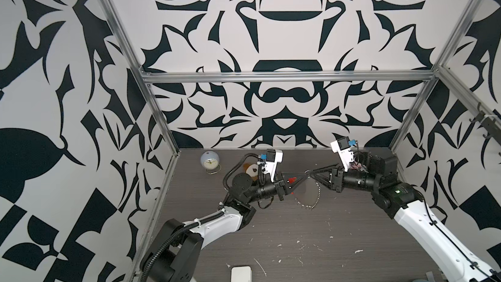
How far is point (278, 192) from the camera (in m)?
0.666
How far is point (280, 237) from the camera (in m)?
0.931
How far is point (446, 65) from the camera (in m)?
0.908
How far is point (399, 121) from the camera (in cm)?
116.7
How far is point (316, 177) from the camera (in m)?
0.675
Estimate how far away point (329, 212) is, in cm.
100.3
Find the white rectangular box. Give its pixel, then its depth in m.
(241, 276), 0.780 m
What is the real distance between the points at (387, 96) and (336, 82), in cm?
25.5
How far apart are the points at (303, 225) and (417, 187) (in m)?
0.587
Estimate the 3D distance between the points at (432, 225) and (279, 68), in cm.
78.9
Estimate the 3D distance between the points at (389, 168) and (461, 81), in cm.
59.2
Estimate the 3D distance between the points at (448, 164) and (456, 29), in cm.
48.7
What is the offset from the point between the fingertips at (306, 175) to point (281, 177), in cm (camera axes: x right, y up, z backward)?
-7.9, -0.7, 4.1
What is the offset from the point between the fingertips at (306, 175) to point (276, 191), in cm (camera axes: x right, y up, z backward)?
-9.3, -4.6, 4.5
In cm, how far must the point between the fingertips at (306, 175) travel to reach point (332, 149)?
11.8
